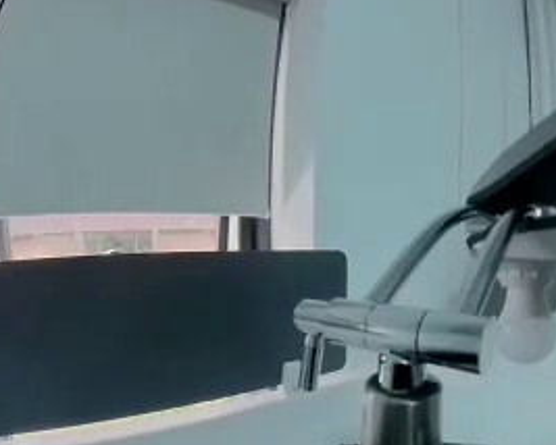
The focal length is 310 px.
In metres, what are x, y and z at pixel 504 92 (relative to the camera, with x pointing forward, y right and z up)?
(1.048, 0.851, 0.589)

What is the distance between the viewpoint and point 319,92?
27.35 inches

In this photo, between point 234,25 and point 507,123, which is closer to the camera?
point 234,25

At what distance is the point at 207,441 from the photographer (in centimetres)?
40.6

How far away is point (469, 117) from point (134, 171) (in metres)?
0.979

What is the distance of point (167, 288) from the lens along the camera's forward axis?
1.611 feet

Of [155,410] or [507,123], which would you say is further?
[507,123]

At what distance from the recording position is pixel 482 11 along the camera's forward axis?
1.030 m

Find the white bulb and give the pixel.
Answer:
[529,323]

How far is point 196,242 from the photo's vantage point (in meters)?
1.083

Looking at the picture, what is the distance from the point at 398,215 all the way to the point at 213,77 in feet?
1.877

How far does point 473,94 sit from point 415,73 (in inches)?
11.89

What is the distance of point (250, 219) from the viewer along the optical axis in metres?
0.889

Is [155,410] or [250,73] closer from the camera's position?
[155,410]

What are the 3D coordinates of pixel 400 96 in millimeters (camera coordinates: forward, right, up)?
(798, 300, 349)

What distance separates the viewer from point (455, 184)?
2.863 feet

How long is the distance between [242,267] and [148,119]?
444 mm

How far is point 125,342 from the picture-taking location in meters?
0.461
